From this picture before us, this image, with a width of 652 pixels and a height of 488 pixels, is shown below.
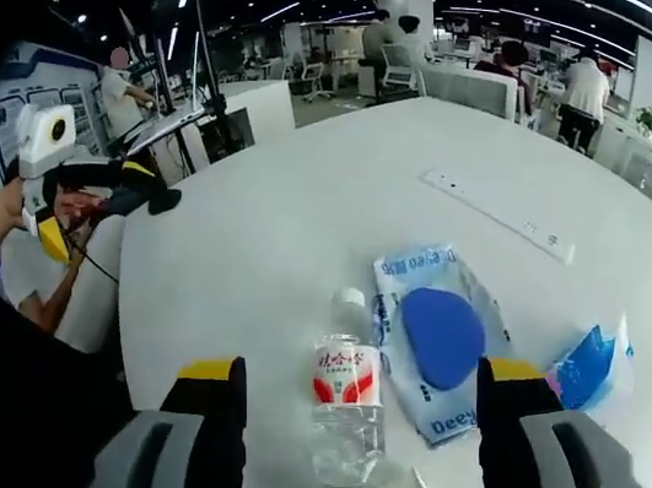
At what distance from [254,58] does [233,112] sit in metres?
3.670

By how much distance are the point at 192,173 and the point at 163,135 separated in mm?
1149

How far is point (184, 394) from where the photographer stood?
2.79 inches

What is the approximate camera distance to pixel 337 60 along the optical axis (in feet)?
12.555

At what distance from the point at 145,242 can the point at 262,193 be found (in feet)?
0.904

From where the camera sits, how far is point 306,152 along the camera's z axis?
1.962 feet

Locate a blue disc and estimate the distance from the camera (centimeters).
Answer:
(438, 336), 22.4 centimeters

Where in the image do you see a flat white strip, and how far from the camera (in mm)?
(500, 213), 352 mm

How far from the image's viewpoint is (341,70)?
154.15 inches

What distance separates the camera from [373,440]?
0.177 metres

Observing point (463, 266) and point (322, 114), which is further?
point (322, 114)

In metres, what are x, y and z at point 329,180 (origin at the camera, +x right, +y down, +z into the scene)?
(0.006, -0.120, 0.484)

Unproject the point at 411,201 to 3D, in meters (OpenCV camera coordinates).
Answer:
(0.139, -0.069, 0.402)

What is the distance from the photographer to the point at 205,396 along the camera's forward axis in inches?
2.81

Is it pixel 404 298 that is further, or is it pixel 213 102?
pixel 213 102

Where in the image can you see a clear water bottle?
(344, 400)

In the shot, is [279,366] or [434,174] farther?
[434,174]

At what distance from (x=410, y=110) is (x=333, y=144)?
0.375 meters

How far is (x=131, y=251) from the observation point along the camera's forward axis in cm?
43.4

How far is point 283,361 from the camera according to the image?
0.249 m
